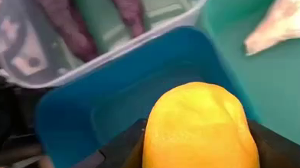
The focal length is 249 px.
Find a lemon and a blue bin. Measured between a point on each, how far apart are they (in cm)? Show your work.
Lemon: pixel (200, 153), depth: about 7.5 cm
Blue bin: pixel (93, 103), depth: about 22.2 cm
Gap in the image plane: about 7.5 cm
Depth gap = 22.2 - 7.5 = 14.7 cm
Total distance = sqrt(gap in the image plane^2 + depth gap^2) = sqrt(7.5^2 + 14.7^2) = 16.5 cm
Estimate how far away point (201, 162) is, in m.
0.074
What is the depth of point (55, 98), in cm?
17.1
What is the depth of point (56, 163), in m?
0.175
